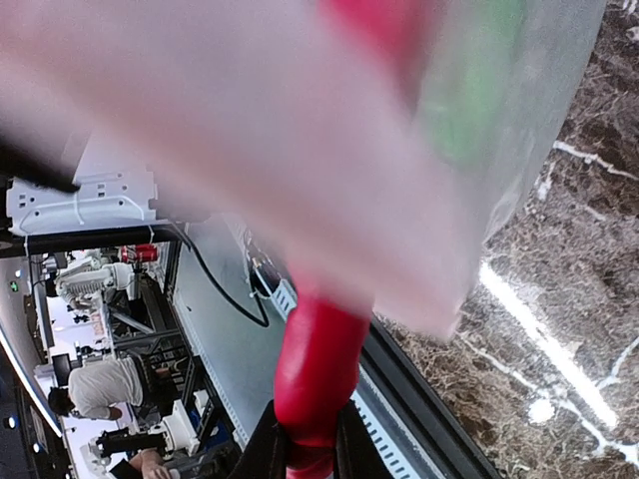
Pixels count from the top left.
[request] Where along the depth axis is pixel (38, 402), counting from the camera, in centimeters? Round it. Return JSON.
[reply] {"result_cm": 272}
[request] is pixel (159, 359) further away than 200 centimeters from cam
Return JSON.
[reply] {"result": true}
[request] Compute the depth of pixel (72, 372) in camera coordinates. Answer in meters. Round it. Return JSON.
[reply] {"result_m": 2.03}
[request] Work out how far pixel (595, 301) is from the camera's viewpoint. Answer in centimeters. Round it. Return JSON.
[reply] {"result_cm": 17}
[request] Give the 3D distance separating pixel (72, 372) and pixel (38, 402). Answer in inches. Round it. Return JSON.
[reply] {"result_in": 66}
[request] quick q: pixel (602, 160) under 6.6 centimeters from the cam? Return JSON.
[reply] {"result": false}
